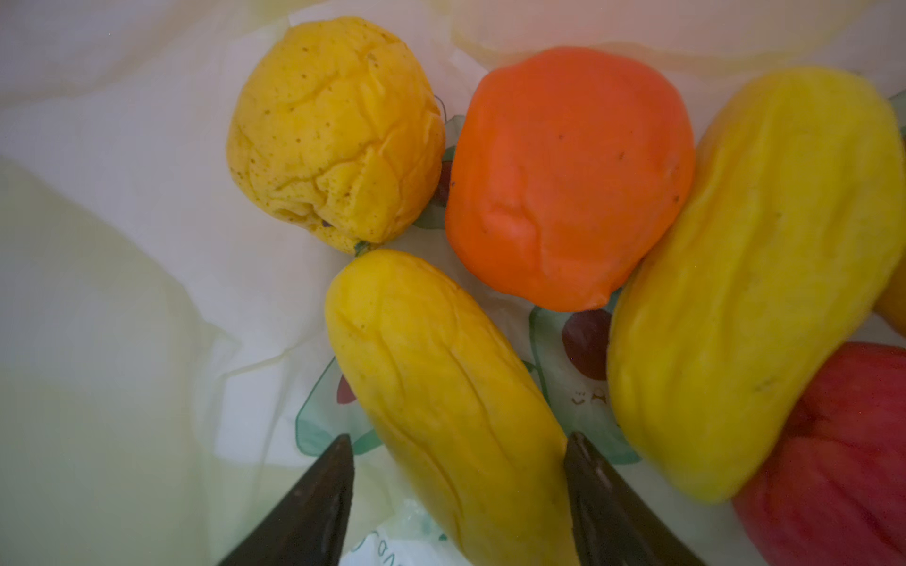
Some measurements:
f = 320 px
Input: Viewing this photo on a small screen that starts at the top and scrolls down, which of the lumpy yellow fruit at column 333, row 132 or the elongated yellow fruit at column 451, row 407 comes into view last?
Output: the elongated yellow fruit
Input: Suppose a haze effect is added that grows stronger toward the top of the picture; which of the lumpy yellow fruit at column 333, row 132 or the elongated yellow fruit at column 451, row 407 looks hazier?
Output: the lumpy yellow fruit
